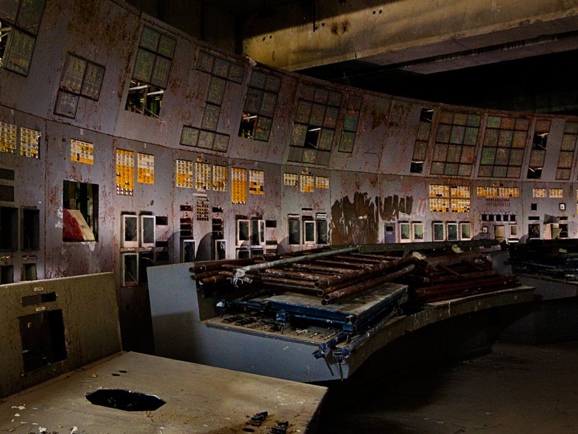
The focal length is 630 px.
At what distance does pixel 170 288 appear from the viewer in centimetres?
389

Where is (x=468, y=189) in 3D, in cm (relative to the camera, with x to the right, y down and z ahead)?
(252, -40, 948)

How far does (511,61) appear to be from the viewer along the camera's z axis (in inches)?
396

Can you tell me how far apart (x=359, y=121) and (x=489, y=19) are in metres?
1.76

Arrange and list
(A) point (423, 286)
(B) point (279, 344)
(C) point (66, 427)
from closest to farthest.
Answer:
(C) point (66, 427)
(B) point (279, 344)
(A) point (423, 286)

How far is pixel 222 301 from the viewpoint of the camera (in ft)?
13.2

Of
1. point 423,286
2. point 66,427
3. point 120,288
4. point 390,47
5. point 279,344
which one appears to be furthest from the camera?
point 390,47

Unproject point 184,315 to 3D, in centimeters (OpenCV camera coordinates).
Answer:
(-67, 60, 385)

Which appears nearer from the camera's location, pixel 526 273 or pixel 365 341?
pixel 365 341

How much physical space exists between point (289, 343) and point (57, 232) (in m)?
1.87

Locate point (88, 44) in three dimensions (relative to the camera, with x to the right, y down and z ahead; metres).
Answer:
(-1.45, -1.24, 4.37)

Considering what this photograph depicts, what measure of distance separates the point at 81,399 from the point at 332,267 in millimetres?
2806

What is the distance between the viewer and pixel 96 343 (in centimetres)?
317

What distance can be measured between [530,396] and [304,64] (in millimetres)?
4654

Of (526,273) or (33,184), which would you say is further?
(526,273)

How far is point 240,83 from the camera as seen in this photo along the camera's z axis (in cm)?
600

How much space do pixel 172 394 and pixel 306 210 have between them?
4.69 m

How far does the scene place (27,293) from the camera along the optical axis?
2.74m

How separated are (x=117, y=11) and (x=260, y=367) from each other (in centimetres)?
277

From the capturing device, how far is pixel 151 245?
5172mm

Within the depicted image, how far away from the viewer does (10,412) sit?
2.27 m

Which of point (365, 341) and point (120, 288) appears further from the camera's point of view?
point (120, 288)

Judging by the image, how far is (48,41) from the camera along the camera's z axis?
4.00 metres
